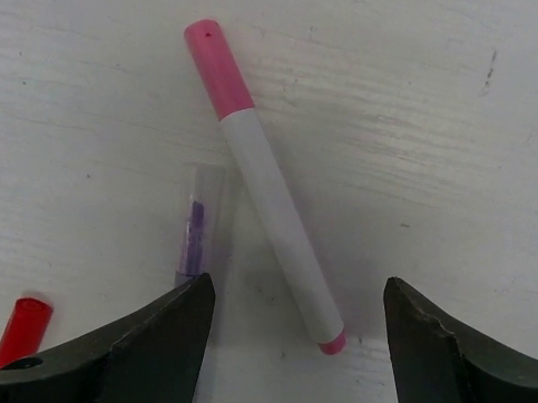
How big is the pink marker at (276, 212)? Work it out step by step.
Real size ≈ 12.4 cm
Edges: (198, 21), (334, 353)
Apparent size = √((334 − 198)² + (353 − 21)²) = 359 px
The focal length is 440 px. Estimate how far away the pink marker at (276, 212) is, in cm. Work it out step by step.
Distance = focal length × real size / apparent size = 440 × 12.4 / 359 = 15.2 cm
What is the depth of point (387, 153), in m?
0.155
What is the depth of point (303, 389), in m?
0.174
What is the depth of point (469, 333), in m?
0.095
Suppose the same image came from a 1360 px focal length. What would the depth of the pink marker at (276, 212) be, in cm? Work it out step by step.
Distance = focal length × real size / apparent size = 1360 × 12.4 / 359 = 47.0 cm
